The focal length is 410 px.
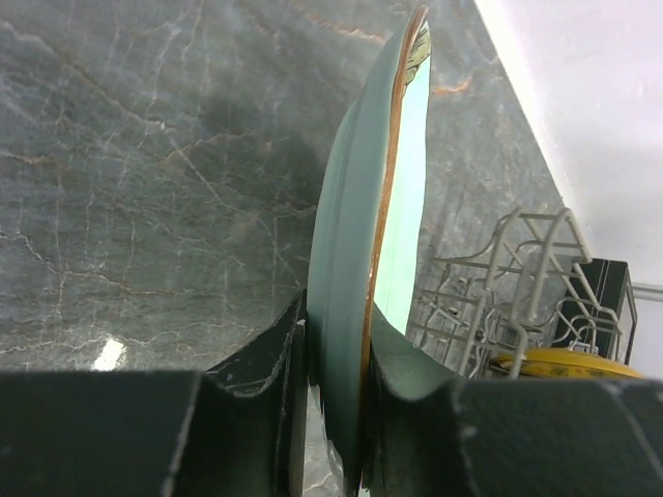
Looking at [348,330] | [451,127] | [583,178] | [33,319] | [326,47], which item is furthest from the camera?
[583,178]

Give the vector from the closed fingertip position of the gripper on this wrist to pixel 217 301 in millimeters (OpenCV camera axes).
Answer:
(-61, 8, 62)

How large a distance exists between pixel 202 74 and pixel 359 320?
15.4 centimetres

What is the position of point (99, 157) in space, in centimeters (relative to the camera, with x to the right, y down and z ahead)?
(-9.8, -3.8, 16.5)

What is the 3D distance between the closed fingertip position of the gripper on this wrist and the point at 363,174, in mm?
61

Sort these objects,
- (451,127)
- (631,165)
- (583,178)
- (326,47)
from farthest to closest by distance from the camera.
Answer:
(583,178) > (631,165) > (451,127) > (326,47)

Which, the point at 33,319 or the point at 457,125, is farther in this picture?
the point at 457,125

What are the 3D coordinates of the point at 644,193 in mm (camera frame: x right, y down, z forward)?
(455, -84, 594)

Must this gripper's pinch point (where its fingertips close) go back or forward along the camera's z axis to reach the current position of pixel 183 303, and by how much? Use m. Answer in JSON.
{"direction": "forward", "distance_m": 0.049}

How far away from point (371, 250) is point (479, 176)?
1.141 feet

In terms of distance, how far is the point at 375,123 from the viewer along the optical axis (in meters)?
0.104

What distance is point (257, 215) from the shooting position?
22.4cm

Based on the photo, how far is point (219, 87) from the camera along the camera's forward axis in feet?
0.655

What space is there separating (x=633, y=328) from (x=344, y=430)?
0.933 m

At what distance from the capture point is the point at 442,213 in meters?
0.367

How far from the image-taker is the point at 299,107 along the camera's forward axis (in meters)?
0.237

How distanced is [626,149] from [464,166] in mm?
293

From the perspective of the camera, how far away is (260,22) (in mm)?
212

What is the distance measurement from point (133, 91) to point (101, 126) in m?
0.021

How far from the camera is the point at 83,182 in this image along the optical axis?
162mm

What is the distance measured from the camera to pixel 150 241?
18.4 cm

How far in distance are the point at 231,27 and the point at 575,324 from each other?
677mm

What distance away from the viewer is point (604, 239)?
2.520 ft

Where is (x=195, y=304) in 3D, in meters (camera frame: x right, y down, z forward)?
(-0.071, 0.027, 0.202)

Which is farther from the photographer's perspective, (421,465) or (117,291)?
(117,291)

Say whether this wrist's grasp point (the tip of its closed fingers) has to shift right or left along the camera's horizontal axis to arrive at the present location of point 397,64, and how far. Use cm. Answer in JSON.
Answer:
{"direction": "right", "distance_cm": 1.8}
